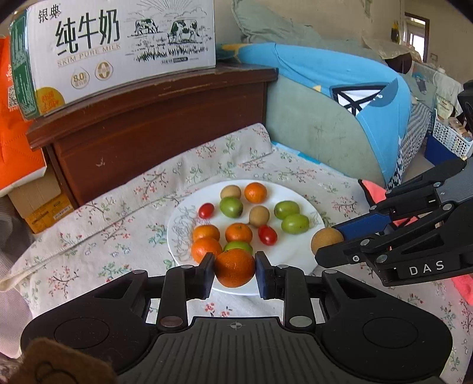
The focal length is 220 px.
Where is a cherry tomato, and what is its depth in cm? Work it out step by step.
Position in the image: (268, 236)
Endpoints: (259, 227), (275, 243)
Span in pixels = √((275 - 259)² + (243 - 227)²) = 23 px
True span ≈ 2.7 cm
Distance = focal length × true span / span in pixels = 220 × 2.7 / 23 = 25.8 cm
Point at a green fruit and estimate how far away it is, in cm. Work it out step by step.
Position in the image: (294, 224)
Endpoints: (281, 224), (309, 224)
Span in pixels = 309 - 281 = 28 px
True span ≈ 3.5 cm
Distance = focal length × true span / span in pixels = 220 × 3.5 / 28 = 27.5 cm
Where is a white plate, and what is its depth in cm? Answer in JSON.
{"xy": [291, 250], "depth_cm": 25.7}
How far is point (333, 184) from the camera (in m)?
0.384
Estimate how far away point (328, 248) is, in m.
0.157
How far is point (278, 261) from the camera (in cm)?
24.4
